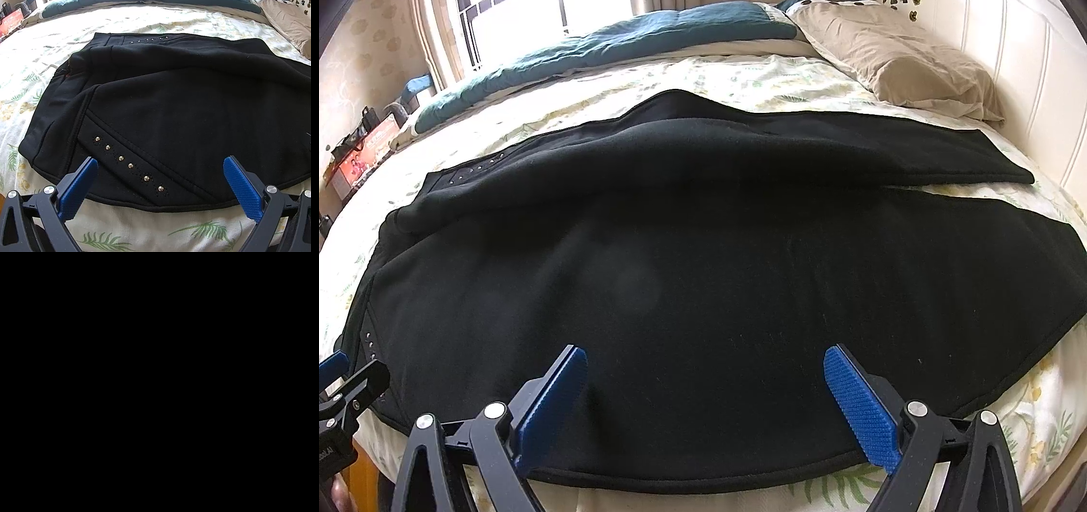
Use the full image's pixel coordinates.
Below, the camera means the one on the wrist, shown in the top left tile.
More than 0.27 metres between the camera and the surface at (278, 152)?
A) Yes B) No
B

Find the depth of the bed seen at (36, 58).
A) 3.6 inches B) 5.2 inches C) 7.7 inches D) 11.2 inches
D

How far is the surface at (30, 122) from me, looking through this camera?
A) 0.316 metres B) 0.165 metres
B

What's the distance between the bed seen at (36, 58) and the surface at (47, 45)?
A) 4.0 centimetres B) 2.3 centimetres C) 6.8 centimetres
C

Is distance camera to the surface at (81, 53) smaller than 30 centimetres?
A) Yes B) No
A

